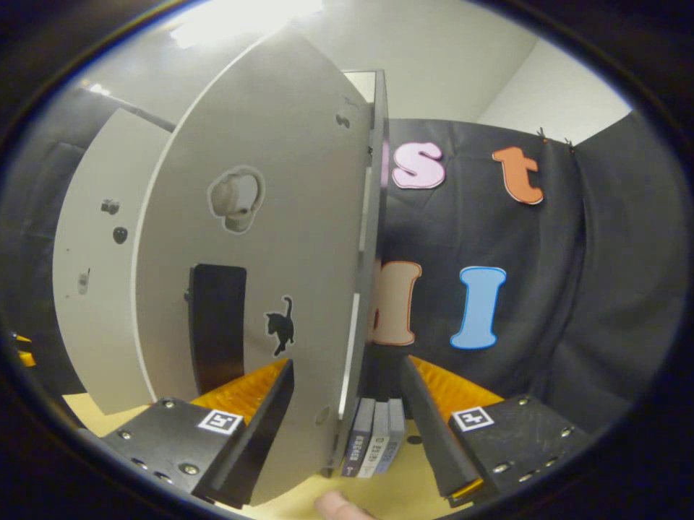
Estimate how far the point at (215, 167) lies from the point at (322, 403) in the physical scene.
Best guess: 31.3 centimeters.

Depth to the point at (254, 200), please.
The point at (254, 200) sits about 16.3 centimeters away.

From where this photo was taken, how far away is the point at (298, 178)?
Roughly 20.3 centimeters.

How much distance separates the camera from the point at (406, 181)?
It's 76.3 centimeters away.

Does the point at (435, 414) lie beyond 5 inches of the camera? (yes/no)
no

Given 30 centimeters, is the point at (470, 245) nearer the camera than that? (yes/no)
no

